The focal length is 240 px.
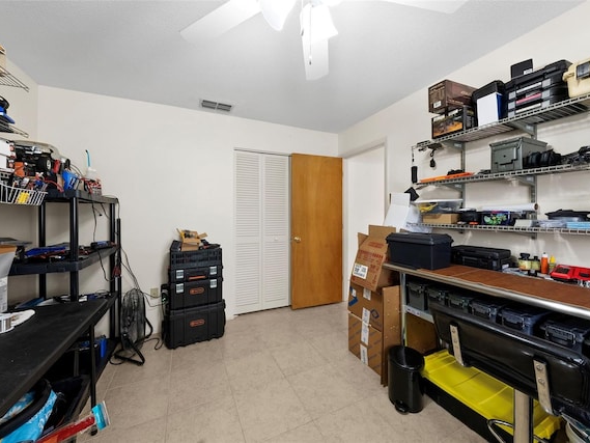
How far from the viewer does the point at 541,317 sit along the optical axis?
136cm

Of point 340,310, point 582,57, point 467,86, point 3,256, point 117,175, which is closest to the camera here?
point 3,256

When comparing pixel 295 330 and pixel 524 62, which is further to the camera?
pixel 295 330

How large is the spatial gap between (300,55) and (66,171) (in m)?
1.87

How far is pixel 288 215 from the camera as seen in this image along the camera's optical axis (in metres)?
3.40

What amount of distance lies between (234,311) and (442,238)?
7.94ft

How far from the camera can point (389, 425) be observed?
4.95ft

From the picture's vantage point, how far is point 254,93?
2.40 metres

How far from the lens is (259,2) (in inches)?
39.5

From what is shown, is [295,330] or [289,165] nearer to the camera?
[295,330]

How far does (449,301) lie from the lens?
167 centimetres

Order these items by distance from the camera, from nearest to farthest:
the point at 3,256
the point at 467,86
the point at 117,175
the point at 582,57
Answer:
the point at 3,256, the point at 582,57, the point at 467,86, the point at 117,175

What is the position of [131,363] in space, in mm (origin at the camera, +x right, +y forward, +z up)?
(-1435, 2001, -1237)

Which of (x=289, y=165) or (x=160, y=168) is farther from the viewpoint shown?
(x=289, y=165)

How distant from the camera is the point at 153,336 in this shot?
2.48m

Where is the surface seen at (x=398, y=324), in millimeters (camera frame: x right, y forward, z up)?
(795, 1928, -799)

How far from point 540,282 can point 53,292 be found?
12.4 ft

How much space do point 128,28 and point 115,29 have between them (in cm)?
9

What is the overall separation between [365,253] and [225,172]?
1865 millimetres

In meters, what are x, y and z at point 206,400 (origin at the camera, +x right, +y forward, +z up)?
(-0.62, 1.64, -1.25)

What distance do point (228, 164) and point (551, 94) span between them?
8.81 ft

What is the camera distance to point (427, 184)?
2.19 metres

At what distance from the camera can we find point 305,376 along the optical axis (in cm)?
193
